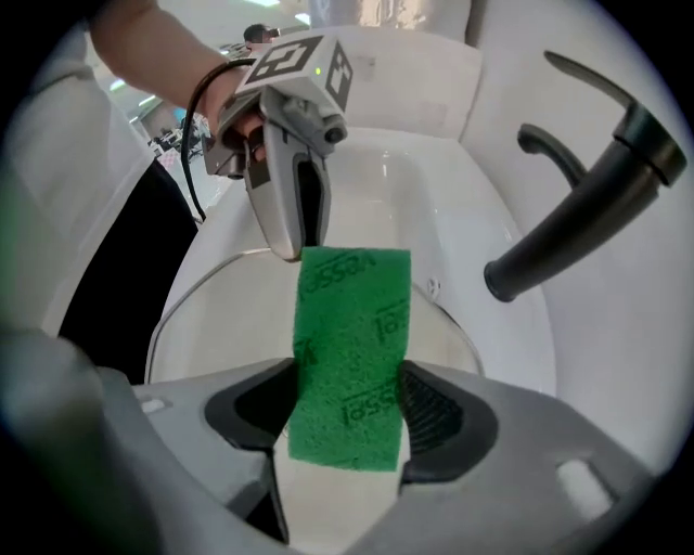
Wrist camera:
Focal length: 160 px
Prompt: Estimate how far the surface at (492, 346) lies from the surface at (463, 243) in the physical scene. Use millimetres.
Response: 110mm

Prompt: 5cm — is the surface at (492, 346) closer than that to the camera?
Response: nope

